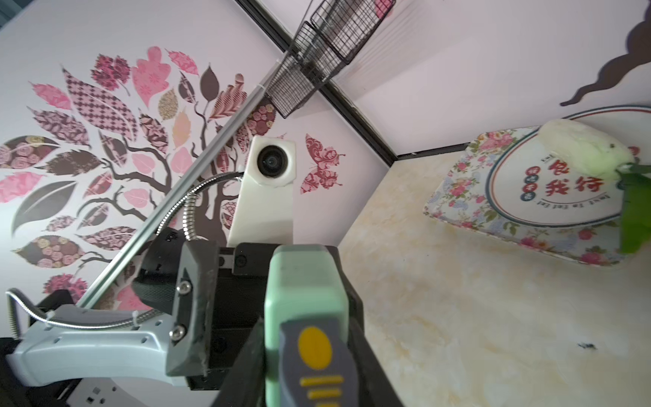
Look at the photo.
How far apart are the spot at (406,303) and the spot at (236,223) in real space, point to point, in millimeters? Leave out the unit. 372
The spot at (392,225) is how far from the spot at (446,396), in millimeters? Leave out the unit. 340
Which is the more faraway one, the spot at (107,385) or the spot at (406,303)? spot at (406,303)
I want the one farther from the camera, the spot at (236,223) or the spot at (482,145). spot at (482,145)
Guess how far the spot at (392,225) is from the lens. In millimeters, please. Leave out the unit. 624
Where along the depth axis is the spot at (446,396), counting from the camera, in millimeters? Leave out the unit. 330
Measure the straight-line distance from the spot at (124,269) to the spot at (482,145). In millimeters, please. Leave out the unit. 877
